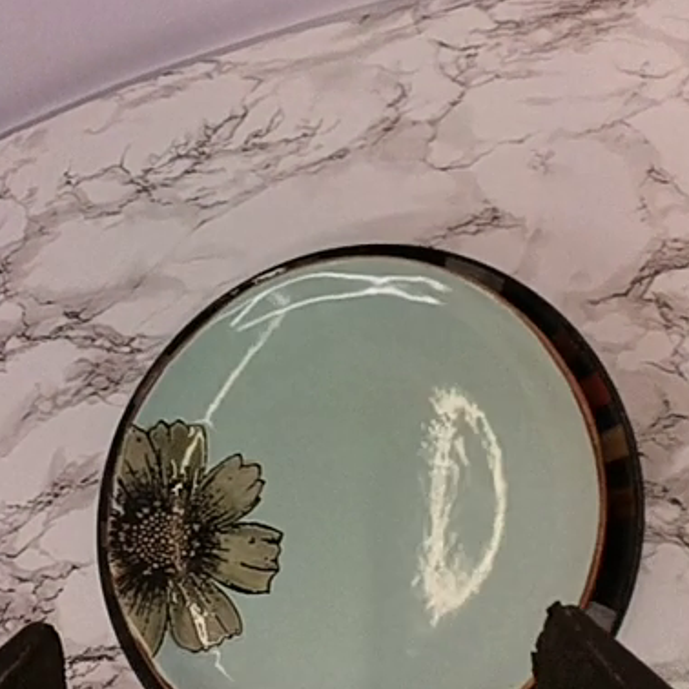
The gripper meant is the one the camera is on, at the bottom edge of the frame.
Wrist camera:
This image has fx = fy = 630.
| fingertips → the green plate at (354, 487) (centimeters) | 15.4 |
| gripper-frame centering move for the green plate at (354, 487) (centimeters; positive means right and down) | (2.6, 7.2) |
